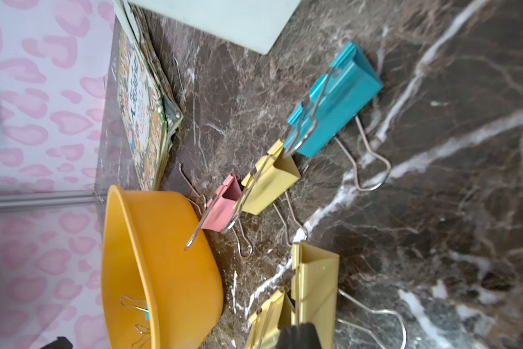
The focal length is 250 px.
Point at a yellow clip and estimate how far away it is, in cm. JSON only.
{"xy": [314, 263], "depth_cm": 11.7}
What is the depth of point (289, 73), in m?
0.15
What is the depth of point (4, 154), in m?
0.59
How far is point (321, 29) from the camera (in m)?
0.13
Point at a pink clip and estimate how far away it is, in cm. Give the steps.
Pixel: (219, 215)
Edge pixels: (209, 229), (236, 175)
Apparent size = √((236 − 209)² + (229 − 175)²) = 60 px
Physical size ≈ 5.2 cm
Depth = focal length × physical size / apparent size = 250 × 5.2 / 60 = 21.7 cm
